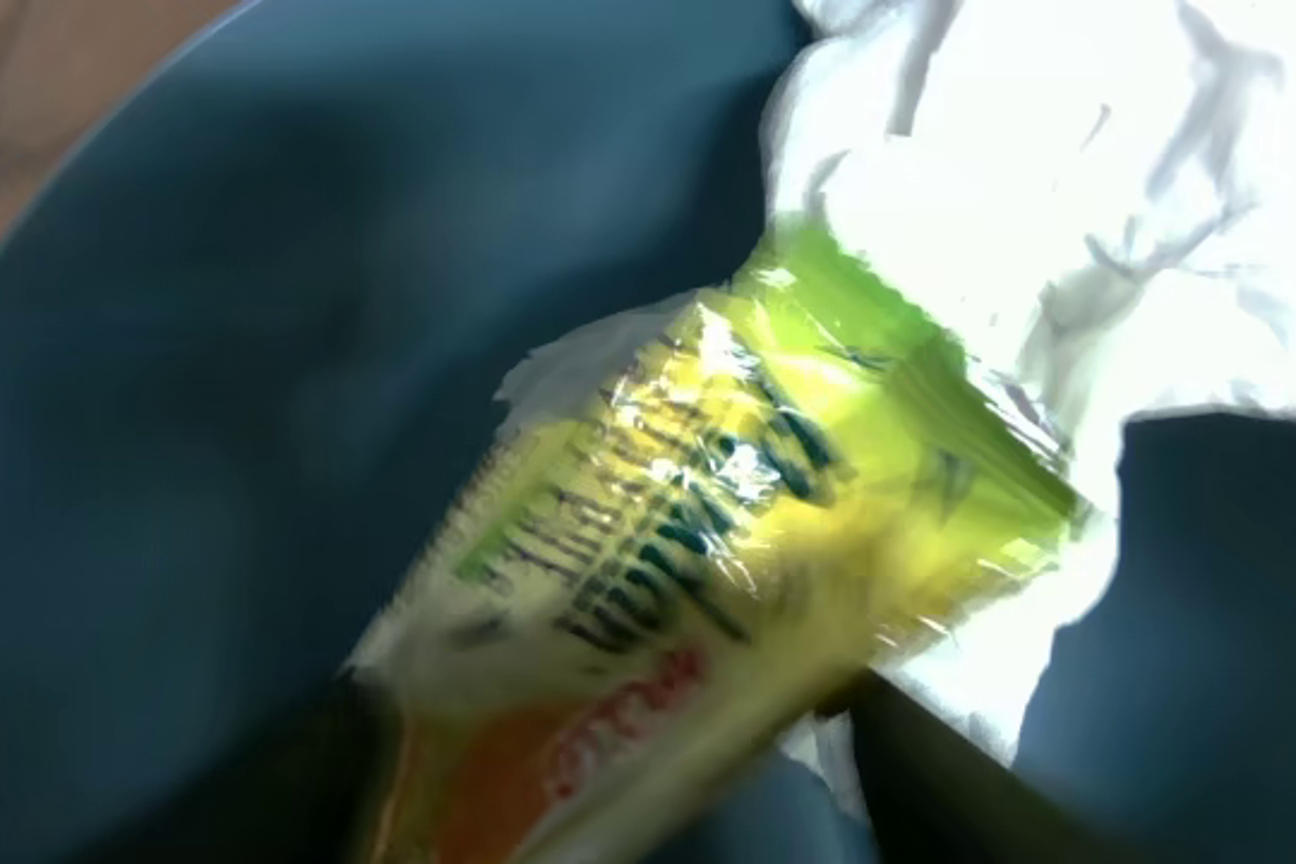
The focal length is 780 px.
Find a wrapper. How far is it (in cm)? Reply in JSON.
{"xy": [728, 538], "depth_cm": 8.0}
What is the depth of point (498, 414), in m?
0.147
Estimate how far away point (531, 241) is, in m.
0.145
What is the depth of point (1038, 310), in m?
0.084
